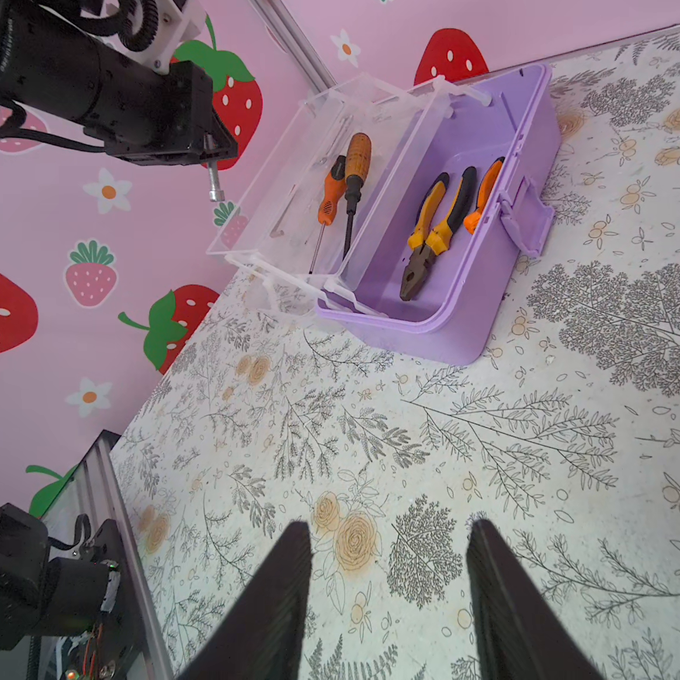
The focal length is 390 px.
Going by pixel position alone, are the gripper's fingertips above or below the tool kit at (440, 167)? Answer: below
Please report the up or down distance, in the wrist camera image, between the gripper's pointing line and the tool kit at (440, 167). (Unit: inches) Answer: 1.2 up
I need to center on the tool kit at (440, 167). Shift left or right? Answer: right
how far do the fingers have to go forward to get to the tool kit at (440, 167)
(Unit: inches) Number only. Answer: 16.9
